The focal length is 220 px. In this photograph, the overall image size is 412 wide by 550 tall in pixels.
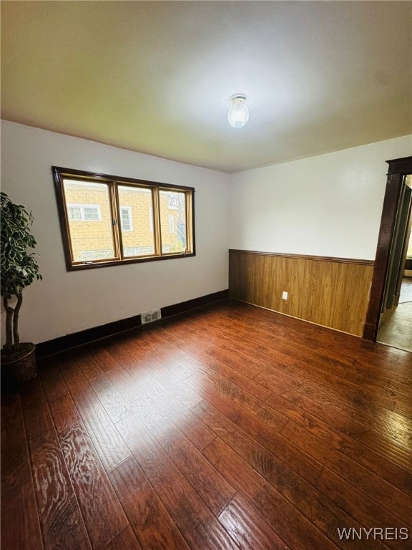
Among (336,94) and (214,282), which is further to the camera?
(214,282)

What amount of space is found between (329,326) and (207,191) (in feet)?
9.30

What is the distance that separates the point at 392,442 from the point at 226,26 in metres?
2.58

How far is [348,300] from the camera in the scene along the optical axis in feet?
9.29

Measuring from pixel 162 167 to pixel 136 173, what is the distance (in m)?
0.42

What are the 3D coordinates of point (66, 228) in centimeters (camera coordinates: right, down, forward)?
(-154, -51, 238)

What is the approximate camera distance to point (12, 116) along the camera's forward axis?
1.87 meters

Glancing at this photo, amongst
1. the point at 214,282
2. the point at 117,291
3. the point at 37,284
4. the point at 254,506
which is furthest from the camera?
the point at 214,282

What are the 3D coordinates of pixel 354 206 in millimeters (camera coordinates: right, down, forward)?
(1839, -846, 2670)

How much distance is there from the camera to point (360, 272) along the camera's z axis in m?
2.71

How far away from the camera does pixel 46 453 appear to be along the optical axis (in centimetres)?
139

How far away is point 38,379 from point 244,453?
1983 millimetres

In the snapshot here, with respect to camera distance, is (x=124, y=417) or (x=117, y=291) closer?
(x=124, y=417)

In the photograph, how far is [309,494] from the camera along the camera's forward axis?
115cm

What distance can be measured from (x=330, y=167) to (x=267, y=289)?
6.42 feet

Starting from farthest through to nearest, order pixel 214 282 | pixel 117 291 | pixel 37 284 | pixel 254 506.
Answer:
pixel 214 282 > pixel 117 291 > pixel 37 284 > pixel 254 506

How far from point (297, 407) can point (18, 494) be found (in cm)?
182

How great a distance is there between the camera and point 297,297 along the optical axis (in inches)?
131

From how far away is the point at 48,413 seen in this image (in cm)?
169

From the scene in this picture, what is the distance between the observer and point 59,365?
7.43 ft

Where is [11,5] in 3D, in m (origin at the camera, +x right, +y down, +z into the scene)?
(-0.85, -1.18, 0.94)

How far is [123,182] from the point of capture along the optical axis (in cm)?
276

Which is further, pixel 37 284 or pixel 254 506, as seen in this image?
pixel 37 284
